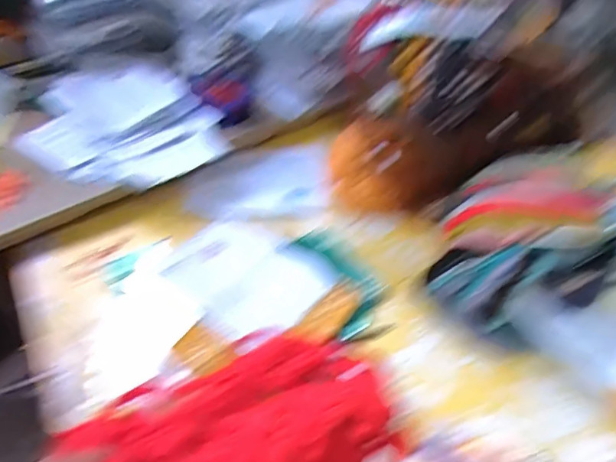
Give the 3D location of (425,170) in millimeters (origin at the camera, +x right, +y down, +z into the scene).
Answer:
(221, -113, 919)

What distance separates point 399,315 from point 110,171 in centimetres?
62.4

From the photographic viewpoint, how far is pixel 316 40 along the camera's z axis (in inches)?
40.87

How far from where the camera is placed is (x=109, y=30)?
1.247 metres

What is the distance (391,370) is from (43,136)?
823 millimetres

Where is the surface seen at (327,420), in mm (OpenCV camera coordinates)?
(23, 221, 571)

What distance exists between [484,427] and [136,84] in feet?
3.315

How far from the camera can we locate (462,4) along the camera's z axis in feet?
2.973

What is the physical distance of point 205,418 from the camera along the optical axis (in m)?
0.640

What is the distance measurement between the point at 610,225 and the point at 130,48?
119.0 cm

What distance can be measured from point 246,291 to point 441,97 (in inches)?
18.47

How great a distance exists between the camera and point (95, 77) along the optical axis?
1154 mm

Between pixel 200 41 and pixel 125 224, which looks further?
pixel 200 41

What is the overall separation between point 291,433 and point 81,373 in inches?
13.73

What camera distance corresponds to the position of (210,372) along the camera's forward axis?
27.81 inches

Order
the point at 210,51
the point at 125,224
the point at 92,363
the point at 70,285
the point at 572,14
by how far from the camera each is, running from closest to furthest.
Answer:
the point at 92,363
the point at 70,285
the point at 125,224
the point at 210,51
the point at 572,14

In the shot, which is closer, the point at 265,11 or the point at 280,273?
the point at 280,273

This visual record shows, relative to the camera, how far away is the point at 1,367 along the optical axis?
1.428 m

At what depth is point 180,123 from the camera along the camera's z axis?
105.4 centimetres

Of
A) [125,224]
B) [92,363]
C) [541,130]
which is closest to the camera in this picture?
[92,363]

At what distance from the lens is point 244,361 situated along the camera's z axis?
28.09 inches

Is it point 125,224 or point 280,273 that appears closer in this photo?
point 280,273

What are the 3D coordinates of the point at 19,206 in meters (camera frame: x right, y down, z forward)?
(-0.536, -0.046, 0.910)
